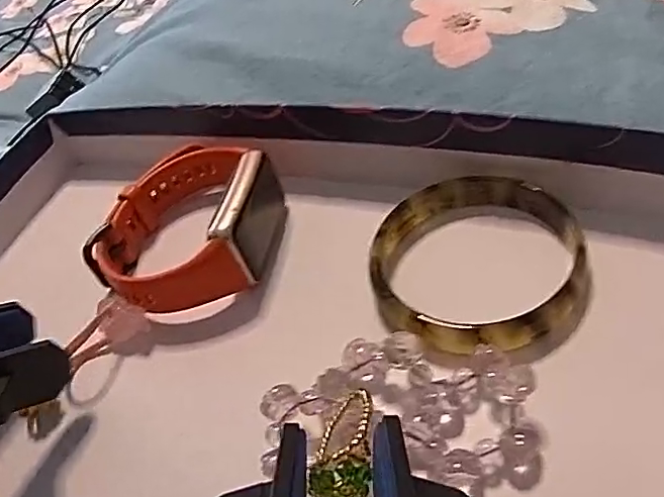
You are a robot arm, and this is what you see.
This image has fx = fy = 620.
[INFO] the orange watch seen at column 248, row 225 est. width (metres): 0.069
